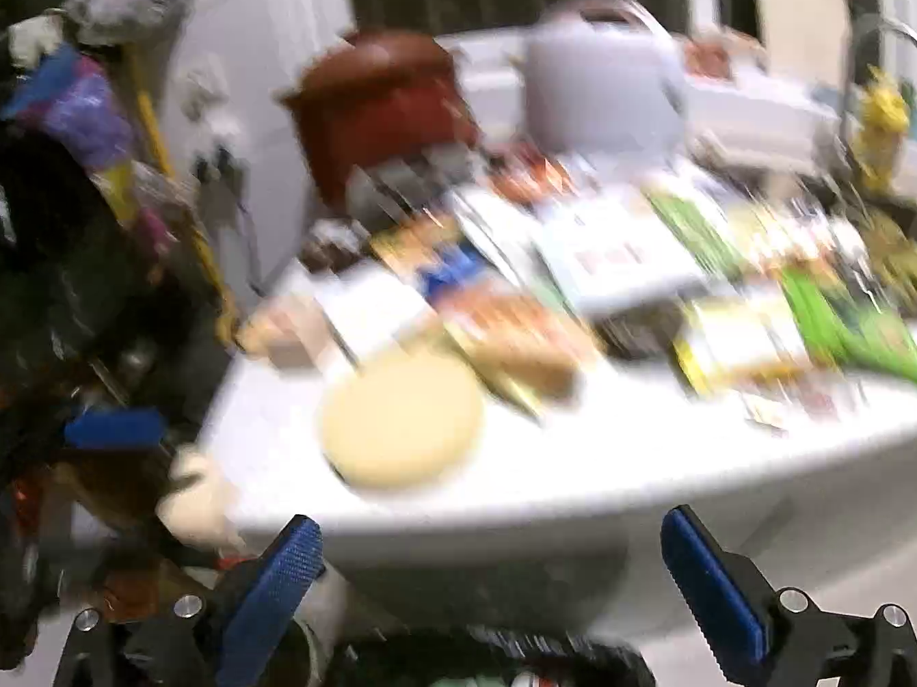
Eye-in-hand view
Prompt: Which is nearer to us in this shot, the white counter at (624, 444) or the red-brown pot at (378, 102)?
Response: the white counter

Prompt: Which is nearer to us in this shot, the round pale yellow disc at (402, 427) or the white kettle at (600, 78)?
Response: the round pale yellow disc

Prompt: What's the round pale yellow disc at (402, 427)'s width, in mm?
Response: about 87 mm

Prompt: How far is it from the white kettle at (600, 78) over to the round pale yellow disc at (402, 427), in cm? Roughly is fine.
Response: about 40 cm

